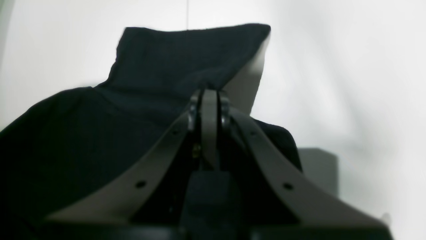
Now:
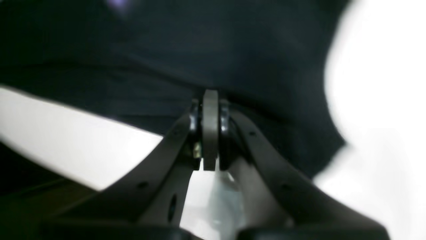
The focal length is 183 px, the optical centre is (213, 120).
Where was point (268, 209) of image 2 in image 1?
on the gripper
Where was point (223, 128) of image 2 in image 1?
moved
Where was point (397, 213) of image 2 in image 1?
out of view
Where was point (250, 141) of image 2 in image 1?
on the gripper
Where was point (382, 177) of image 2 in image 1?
out of view
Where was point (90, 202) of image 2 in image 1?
on the gripper
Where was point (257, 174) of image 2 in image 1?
on the gripper
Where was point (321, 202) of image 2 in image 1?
on the gripper
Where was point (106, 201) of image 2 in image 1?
on the gripper
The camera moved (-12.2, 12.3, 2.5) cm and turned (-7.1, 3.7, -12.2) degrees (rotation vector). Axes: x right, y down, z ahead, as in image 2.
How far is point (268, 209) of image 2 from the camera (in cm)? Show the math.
Match in image 1: it moves with the camera, so can't triangulate
Depth: about 5.7 cm
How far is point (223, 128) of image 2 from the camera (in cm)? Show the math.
Match in image 1: it moved, so can't triangulate
Depth: about 9.4 cm
